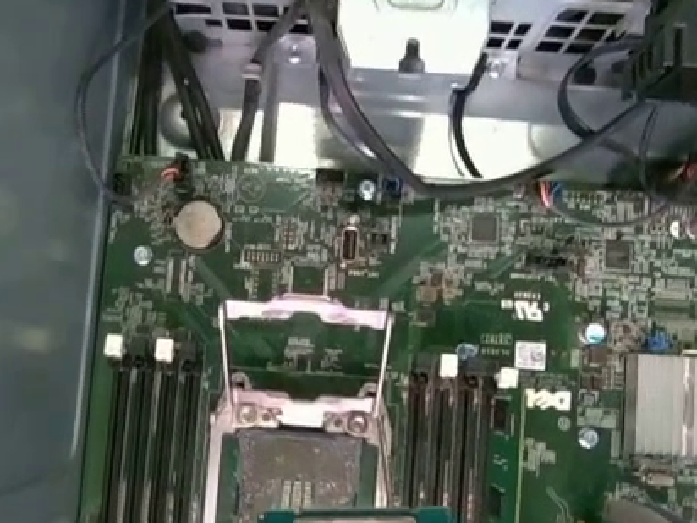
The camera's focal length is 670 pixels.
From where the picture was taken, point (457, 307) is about 28.9 centimeters away.
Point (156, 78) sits 31.4 centimeters from the camera.
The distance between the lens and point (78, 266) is 26.5 centimeters.
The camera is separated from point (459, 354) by 28.1 centimeters.
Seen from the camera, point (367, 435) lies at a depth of 27.3 centimeters.
